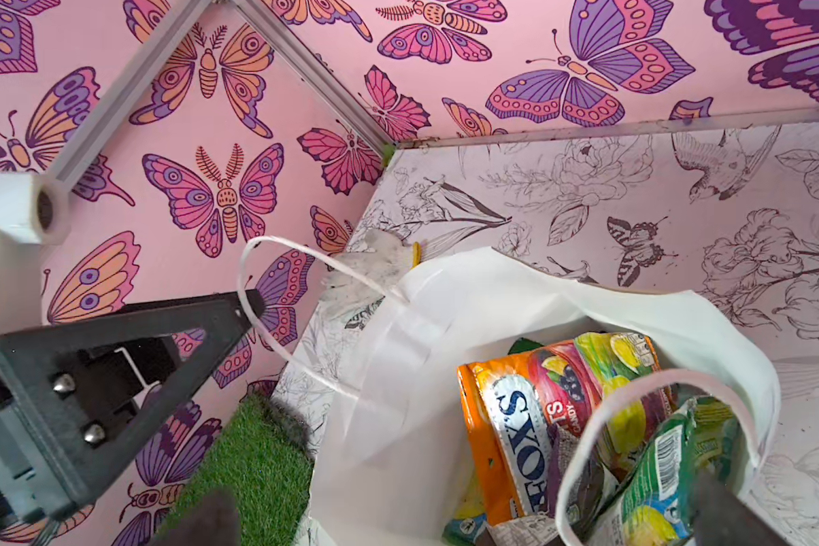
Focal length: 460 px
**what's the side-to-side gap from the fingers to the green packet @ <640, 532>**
89 millimeters right.

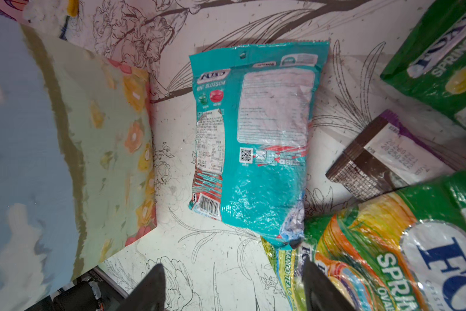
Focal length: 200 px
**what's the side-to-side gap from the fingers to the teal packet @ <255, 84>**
21 millimeters right.

